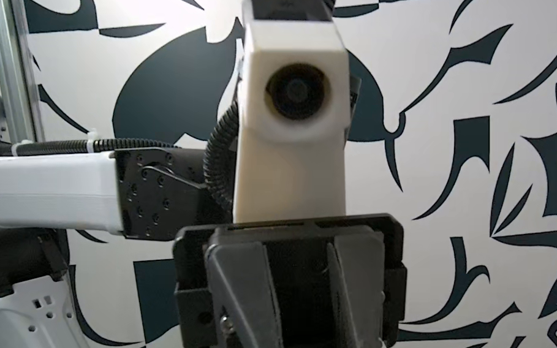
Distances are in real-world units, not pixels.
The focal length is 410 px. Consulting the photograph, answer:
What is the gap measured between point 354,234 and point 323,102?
0.169 ft

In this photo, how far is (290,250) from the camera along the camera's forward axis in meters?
0.166

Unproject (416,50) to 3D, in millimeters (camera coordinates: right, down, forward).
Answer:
(214, -173, 640)

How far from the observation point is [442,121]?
24.97 inches

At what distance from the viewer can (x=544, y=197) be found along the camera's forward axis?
23.88 inches

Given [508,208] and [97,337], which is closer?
[508,208]

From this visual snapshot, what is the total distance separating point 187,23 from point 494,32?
1.533 ft

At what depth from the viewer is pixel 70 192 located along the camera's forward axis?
0.363 metres

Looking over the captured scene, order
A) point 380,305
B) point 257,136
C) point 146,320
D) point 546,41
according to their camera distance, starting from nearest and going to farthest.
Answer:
point 380,305 < point 257,136 < point 546,41 < point 146,320

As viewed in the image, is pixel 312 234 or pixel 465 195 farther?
pixel 465 195

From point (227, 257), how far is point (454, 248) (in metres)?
0.573

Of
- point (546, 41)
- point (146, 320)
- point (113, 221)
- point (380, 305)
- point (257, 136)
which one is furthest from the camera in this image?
point (146, 320)

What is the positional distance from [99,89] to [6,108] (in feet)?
0.464

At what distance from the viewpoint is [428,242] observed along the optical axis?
0.641 m

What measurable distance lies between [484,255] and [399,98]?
0.276 meters

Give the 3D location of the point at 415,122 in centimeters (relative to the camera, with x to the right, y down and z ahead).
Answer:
(21.6, -7.4, 64.2)

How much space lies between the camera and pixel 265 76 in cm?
14.4

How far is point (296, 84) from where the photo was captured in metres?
0.148

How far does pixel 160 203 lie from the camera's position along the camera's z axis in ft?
0.973

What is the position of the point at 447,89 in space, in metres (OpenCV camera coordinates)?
(0.263, -0.122, 0.633)

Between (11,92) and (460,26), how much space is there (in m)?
0.693

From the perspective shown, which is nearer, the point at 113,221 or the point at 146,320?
the point at 113,221

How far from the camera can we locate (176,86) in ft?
2.333
